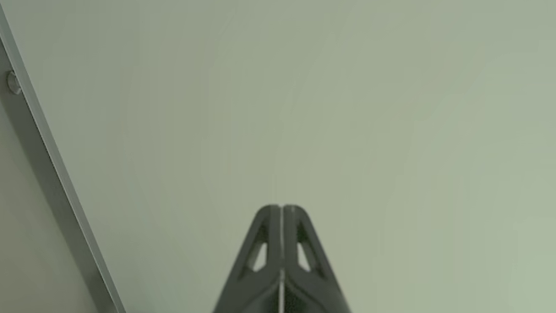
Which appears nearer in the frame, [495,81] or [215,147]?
[495,81]

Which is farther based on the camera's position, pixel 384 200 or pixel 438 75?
pixel 384 200

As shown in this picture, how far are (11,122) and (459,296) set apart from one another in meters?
0.836

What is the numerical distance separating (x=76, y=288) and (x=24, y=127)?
0.337 metres

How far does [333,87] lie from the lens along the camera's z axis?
1.895 feet

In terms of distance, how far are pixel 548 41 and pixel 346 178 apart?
0.311 meters

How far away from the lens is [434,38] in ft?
1.735

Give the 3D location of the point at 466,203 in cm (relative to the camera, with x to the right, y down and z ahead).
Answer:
(29.3, 7.3, 63.8)

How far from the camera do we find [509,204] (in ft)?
2.052

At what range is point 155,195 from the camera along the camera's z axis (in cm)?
69.3

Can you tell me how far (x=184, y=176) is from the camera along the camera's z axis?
670mm

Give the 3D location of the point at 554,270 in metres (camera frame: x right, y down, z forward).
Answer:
(0.467, 0.191, 0.675)

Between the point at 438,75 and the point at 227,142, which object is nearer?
the point at 438,75

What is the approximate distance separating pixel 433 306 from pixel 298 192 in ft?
1.166

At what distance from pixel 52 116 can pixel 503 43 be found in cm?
64.4

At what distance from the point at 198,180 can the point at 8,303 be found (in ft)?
1.201

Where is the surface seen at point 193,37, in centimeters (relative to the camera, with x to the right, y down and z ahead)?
(-11.2, -15.9, 56.3)

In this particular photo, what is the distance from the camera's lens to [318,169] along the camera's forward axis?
642mm

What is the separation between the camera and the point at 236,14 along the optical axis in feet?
1.786

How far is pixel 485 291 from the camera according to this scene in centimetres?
72.0

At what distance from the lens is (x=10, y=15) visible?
1.866 feet
